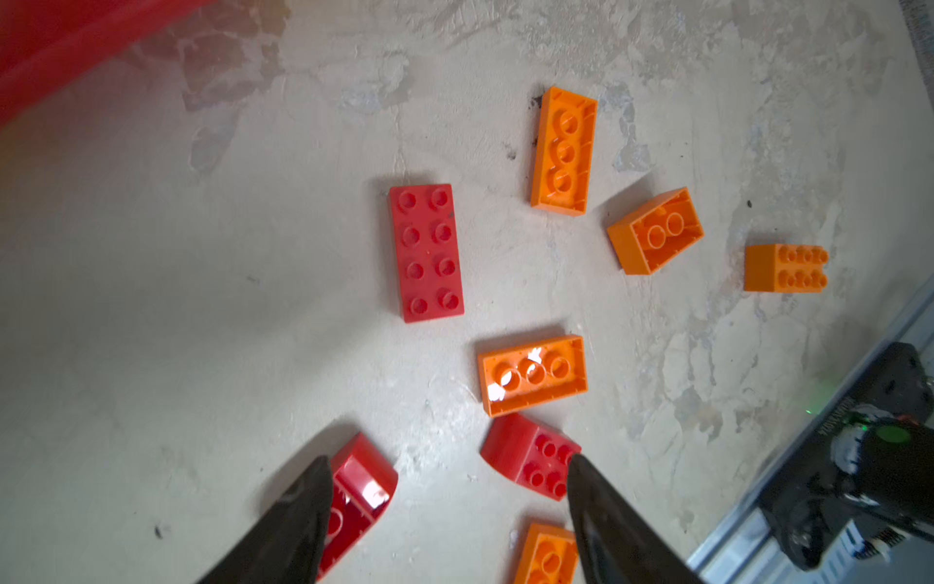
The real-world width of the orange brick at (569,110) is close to 0.033 m.
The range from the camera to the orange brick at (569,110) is 0.186 m.
